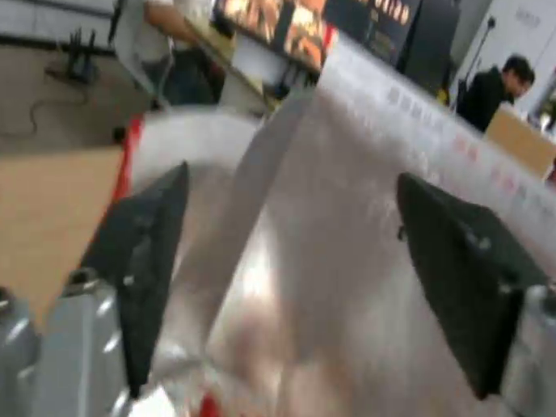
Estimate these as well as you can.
Question: How far away does pixel column 58, row 146 sit from the point where this was shot (feet)? Use a full sentence.
Answer: The camera is separated from pixel column 58, row 146 by 6.6 feet.

Question: Pixel column 545, row 8 — depth (feet)? Use a full sentence.
Answer: In camera coordinates, pixel column 545, row 8 has a depth of 14.3 feet.

Question: What's the camera depth reading for pixel column 4, row 11 (feet)? Use a full sentence.
Answer: The image puts pixel column 4, row 11 at a depth of 7.9 feet.

